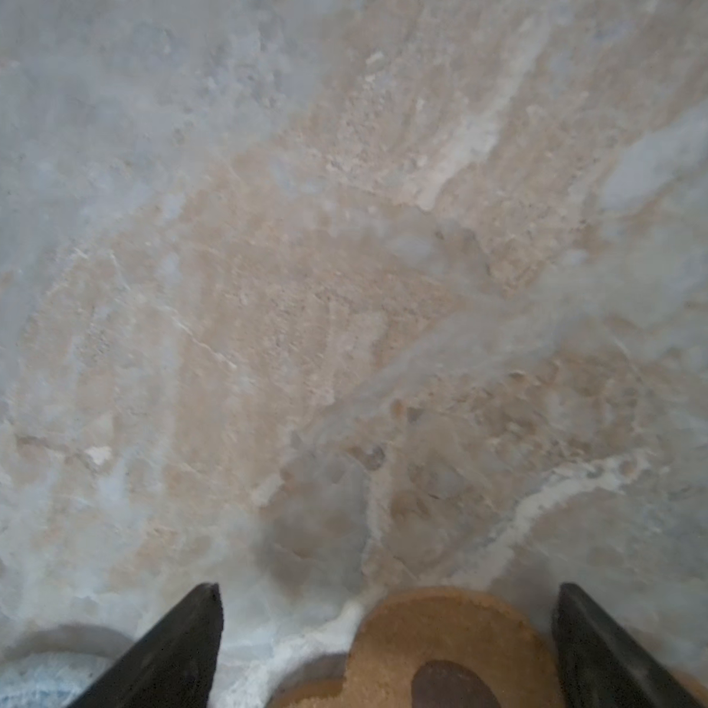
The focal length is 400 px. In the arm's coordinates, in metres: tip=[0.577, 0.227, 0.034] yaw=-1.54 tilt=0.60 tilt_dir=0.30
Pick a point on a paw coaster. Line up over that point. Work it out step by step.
Paw coaster: pixel (443, 638)
Spot straight below the gripper: (380, 590)
Error right in the image ≈ 0.017 m
Error up in the image ≈ -0.009 m
Image right, in the arm's axes = (cos(yaw), sin(yaw)) = (cos(-1.54), sin(-1.54)) = (0.031, -1.000)
Image up, in the arm's axes = (-sin(yaw), cos(yaw)) = (1.000, 0.031)
Move = error right × image right + error up × image up = 0.017 × (0.031, -1.000) + (-0.009) × (1.000, 0.031) = (-0.008, -0.017) m
Goal = tip + move = (0.577, 0.227) + (-0.008, -0.017) = (0.569, 0.210) m
Length of the move = √((-0.008)² + (-0.017)²) = 0.019 m
Lined up to begin with (within 0.02 m)? 0.019 < 0.02, so yes
